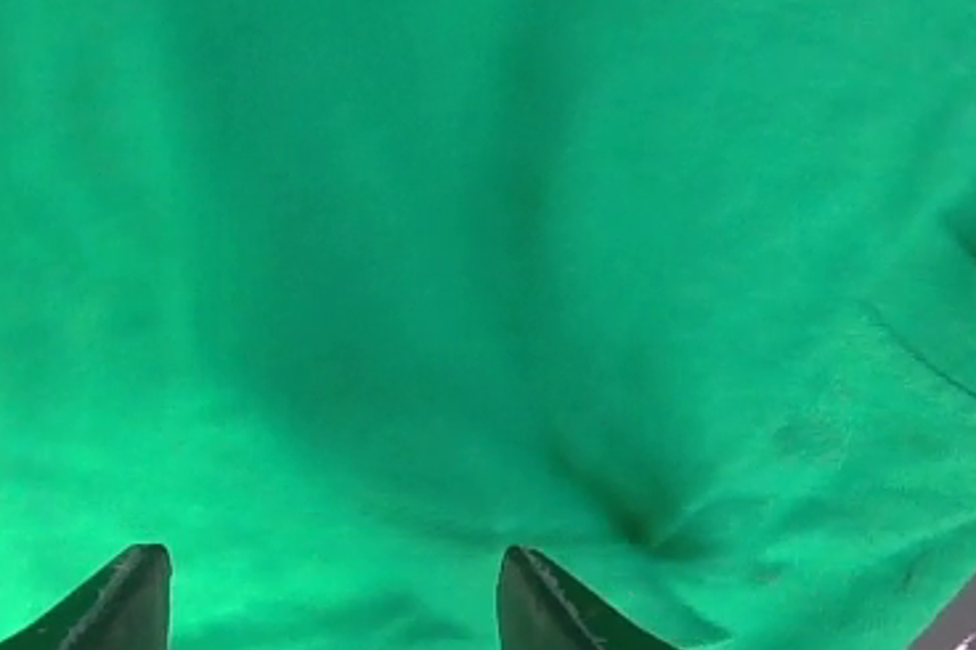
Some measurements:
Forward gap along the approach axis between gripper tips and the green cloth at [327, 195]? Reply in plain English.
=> The green cloth: 0.045m.
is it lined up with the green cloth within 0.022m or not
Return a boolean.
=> False
